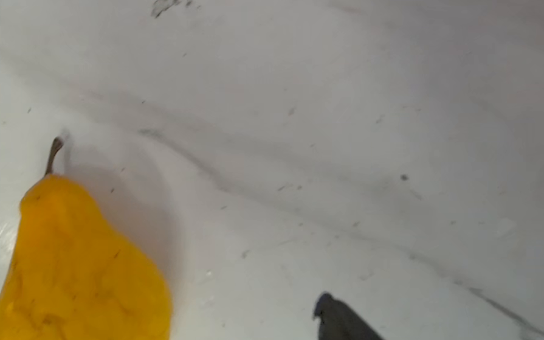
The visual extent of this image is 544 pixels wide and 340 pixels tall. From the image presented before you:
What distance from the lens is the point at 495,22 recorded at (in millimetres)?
223

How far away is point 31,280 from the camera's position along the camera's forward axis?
133 millimetres

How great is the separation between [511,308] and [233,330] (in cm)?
11.6

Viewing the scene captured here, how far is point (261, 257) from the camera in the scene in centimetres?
20.1

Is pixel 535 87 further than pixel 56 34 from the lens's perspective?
Yes

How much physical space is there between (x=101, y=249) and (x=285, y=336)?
94 mm

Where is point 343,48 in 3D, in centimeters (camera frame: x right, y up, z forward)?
(3.2, 5.5, 20.9)

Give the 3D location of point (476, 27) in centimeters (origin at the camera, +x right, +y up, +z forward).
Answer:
(9.2, 6.5, 22.2)

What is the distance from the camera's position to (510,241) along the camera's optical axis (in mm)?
221

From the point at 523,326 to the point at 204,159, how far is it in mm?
145

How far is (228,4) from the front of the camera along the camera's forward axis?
199 millimetres

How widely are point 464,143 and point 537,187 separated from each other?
0.107ft

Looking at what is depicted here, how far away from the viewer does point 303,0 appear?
206mm

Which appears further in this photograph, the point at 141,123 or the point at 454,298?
the point at 454,298

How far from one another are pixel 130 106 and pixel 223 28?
0.06m

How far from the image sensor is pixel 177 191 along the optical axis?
0.634ft

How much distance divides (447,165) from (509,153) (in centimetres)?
2.7

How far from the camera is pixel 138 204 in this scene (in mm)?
190

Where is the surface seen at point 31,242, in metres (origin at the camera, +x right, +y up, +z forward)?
(-0.089, -0.027, 0.142)

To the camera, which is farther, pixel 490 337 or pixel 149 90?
pixel 490 337

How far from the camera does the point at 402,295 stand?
212mm
